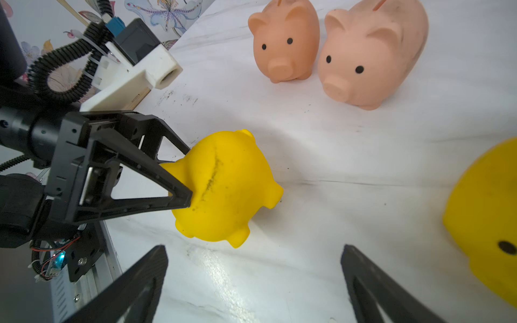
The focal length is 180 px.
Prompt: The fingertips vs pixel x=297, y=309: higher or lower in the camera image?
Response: higher

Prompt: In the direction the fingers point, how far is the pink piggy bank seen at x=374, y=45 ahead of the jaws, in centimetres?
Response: approximately 13.6 cm

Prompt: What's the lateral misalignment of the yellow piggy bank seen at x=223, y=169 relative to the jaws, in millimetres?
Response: left by 27 mm

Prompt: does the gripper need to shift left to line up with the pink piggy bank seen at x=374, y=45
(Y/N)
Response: N

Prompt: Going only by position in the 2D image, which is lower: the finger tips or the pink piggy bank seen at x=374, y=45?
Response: the finger tips

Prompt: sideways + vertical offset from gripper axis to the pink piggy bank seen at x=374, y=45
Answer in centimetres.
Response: right by 11.5 cm / up by 9.8 cm

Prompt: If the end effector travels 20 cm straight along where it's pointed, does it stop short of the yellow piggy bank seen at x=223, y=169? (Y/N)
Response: N

